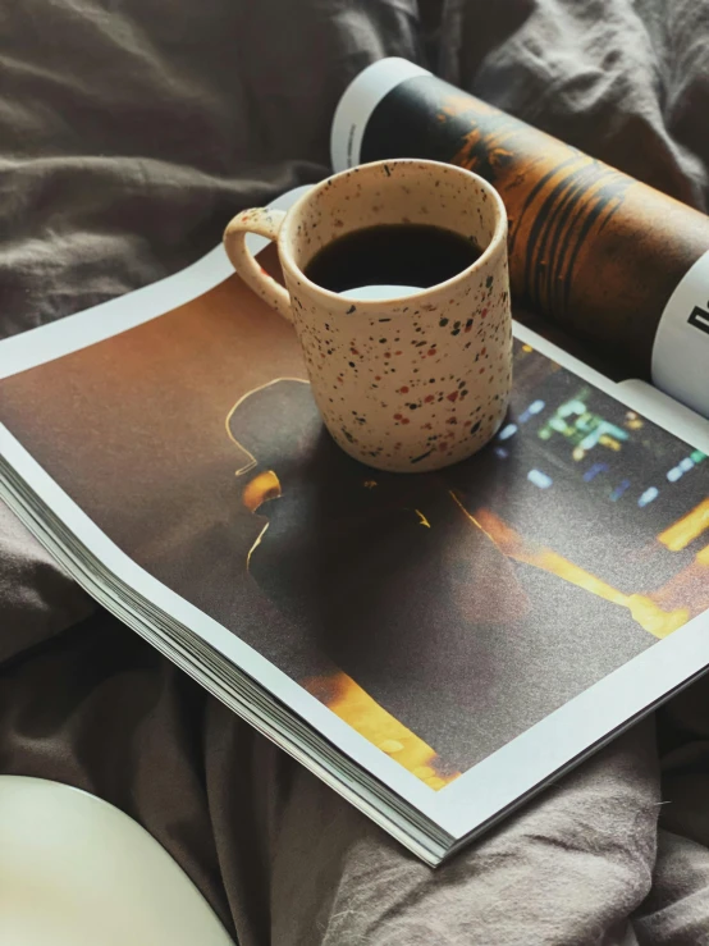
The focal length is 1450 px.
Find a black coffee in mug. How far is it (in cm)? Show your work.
Location: (392, 257)
Endpoints: (305, 266), (479, 248)
Size in pixels = √((479 - 305)² + (266 - 248)²) = 175 px
Actual size ≈ 6.6 cm
Distance = focal length × actual size / size in pixels = 1450 × 6.6 / 175 = 54.7 cm
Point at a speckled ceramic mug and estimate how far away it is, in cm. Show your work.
Location: (398, 342)
Endpoints: (344, 173), (449, 462)
Size in pixels = √((449 - 344)² + (462 - 173)²) = 307 px
Actual size ≈ 11.1 cm
Distance = focal length × actual size / size in pixels = 1450 × 11.1 / 307 = 52.4 cm
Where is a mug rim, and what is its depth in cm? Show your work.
Location: (392, 298)
Endpoints: (279, 250), (504, 219)
Size in pixels = √((504 - 279)² + (250 - 219)²) = 227 px
Actual size ≈ 7.8 cm
Distance = focal length × actual size / size in pixels = 1450 × 7.8 / 227 = 49.8 cm
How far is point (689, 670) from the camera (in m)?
0.484
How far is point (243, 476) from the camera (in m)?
0.566
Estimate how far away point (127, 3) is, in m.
0.649
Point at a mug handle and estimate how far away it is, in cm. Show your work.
Location: (247, 261)
Endpoints: (245, 210), (288, 320)
Size in pixels = √((288 - 245)² + (320 - 210)²) = 118 px
Actual size ≈ 4.6 cm
Distance = focal length × actual size / size in pixels = 1450 × 4.6 / 118 = 56.5 cm
